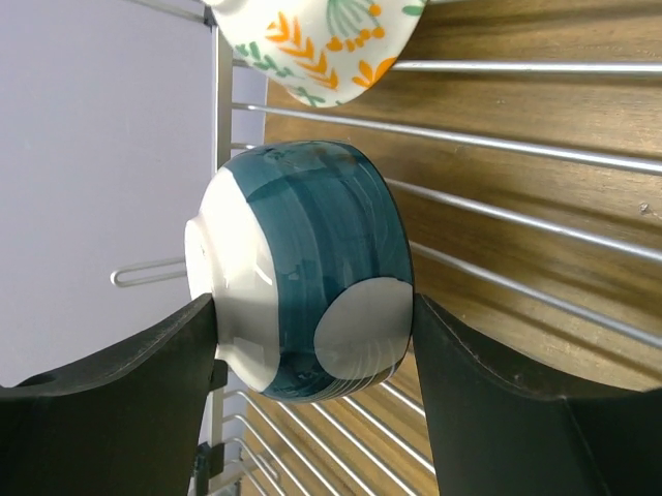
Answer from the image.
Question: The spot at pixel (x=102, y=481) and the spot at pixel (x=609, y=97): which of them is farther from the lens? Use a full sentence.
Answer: As for the spot at pixel (x=102, y=481) and the spot at pixel (x=609, y=97), the farther away is the spot at pixel (x=609, y=97).

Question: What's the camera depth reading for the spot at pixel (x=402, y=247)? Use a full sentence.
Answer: The estimated depth of the spot at pixel (x=402, y=247) from the camera is 139 millimetres.

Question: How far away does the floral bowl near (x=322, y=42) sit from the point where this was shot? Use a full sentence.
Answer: The floral bowl near (x=322, y=42) sits 152 millimetres from the camera.

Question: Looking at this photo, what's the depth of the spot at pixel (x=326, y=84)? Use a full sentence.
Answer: The camera's distance to the spot at pixel (x=326, y=84) comes out to 174 millimetres.

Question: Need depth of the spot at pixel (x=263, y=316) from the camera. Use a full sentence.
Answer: From the lens, the spot at pixel (x=263, y=316) is about 126 millimetres away.

